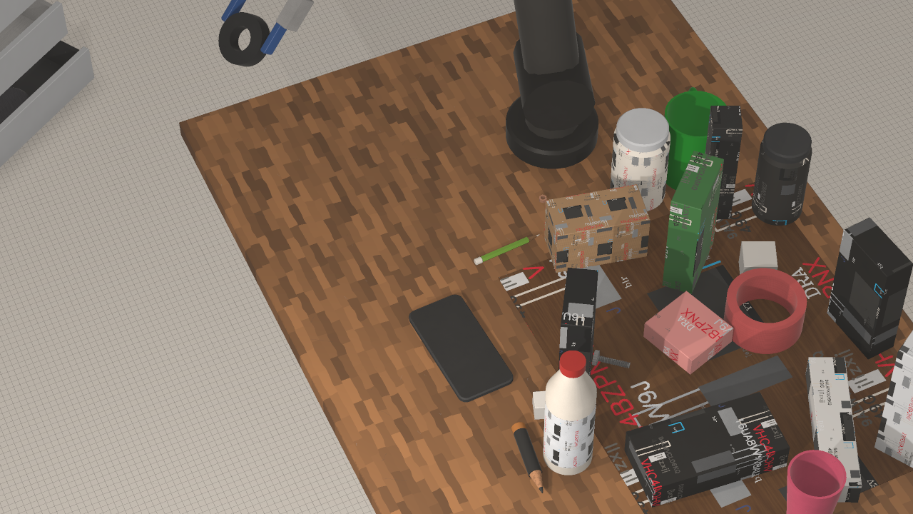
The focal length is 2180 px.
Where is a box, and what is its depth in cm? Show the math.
Location: (706, 449)
Edges: (634, 470), (778, 426)
Apparent span = √((778 - 634)² + (470 - 426)²) = 151 px
True span ≈ 18.1 cm
Depth = focal length × true span / apparent span = 2180 × 18.1 / 151 = 261.3 cm
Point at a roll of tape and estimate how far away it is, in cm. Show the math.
Location: (232, 35)
Edges: (238, 64), (247, 13)
Apparent span = √((247 - 238)² + (64 - 13)²) = 52 px
True span ≈ 6.6 cm
Depth = focal length × true span / apparent span = 2180 × 6.6 / 52 = 276.7 cm
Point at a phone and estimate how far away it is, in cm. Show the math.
Location: (461, 348)
Edges: (436, 363), (484, 332)
Apparent span = √((484 - 436)² + (363 - 332)²) = 57 px
True span ≈ 7.5 cm
Depth = focal length × true span / apparent span = 2180 × 7.5 / 57 = 286.8 cm
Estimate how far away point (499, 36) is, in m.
3.090
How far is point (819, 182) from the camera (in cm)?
376.6
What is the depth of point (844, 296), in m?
2.708
